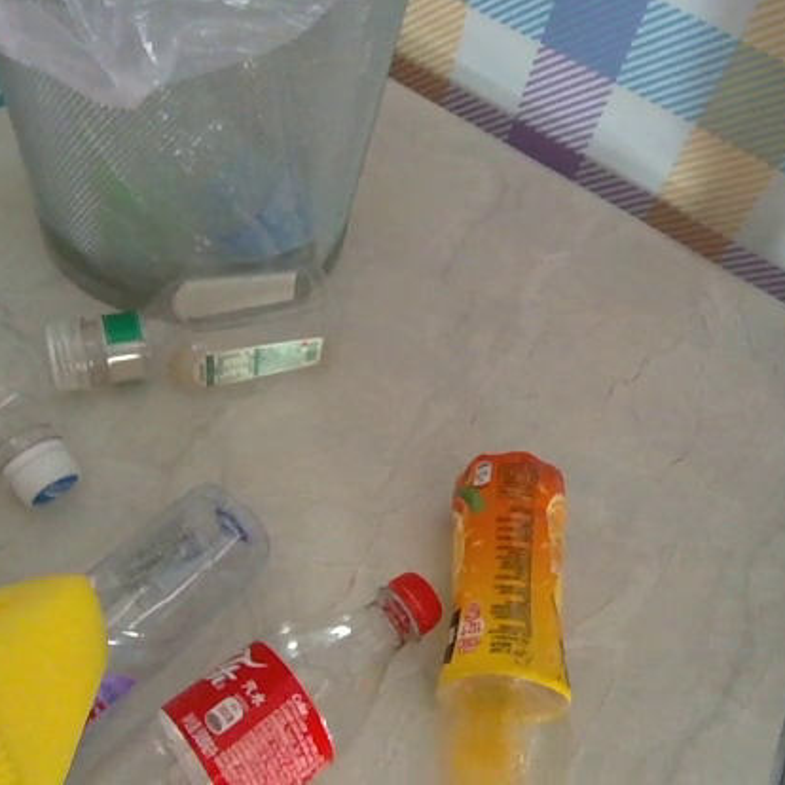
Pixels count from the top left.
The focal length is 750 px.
Operator: If the green-labelled bottle at (188, 353) tows the orange bottle at (509, 579) behind it, which way is the pair heading in the image, left or right?
Robot: left
Operator: After a horizontal flip of the picture, which one should I tell a viewer is the leftmost, the red-labelled bottle at (253, 704) or the orange bottle at (509, 579)?
Robot: the orange bottle
Operator: Should an alarm that triggers when the red-labelled bottle at (253, 704) is right of the gripper in the camera view stay silent?
Robot: yes
Operator: Is it correct to say that the red-labelled bottle at (253, 704) sits nearer to the camera than the green-labelled bottle at (188, 353)?
Robot: yes
Operator: What sign is the green-labelled bottle at (188, 353)'s horizontal offset from centre if leftward counts as positive, negative or positive?
Robot: positive
Operator: For the slowest grab of the bin at (196, 103), should the gripper parked at the left or right edge of the picture be used?
Robot: right
